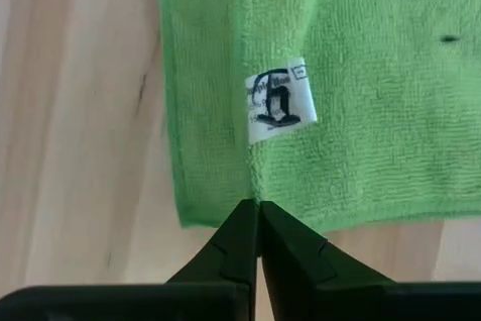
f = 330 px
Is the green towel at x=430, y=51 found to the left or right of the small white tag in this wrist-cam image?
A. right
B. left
A
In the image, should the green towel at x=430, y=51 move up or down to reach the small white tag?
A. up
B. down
B
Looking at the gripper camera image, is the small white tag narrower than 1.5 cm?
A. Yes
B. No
B
